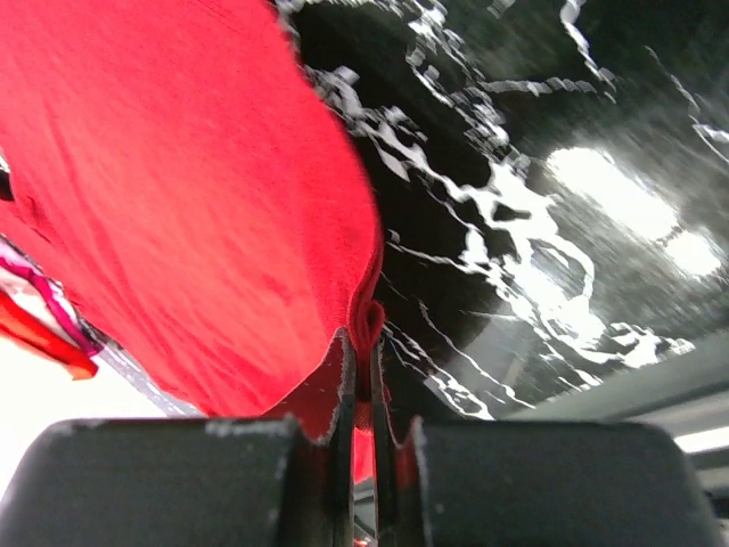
What's the camera's distance to point (x=59, y=337)?
Estimated at 72.7 cm.
Based on this photo, what's the distance between point (x=26, y=95) and point (x=59, y=337)?
About 51.1 cm.
Let me know the depth of point (x=26, y=95).
Maybe 34.6 cm.
53 cm — is point (x=262, y=185) closer than that to the camera?
Yes
What's the range from the camera to point (x=465, y=350)?
Looks like 25.3 cm.
between point (x=510, y=323) and point (x=362, y=76) which is further from camera
My answer is point (x=510, y=323).
i need the depth for point (x=433, y=66)
I'd estimate 16.2 cm.
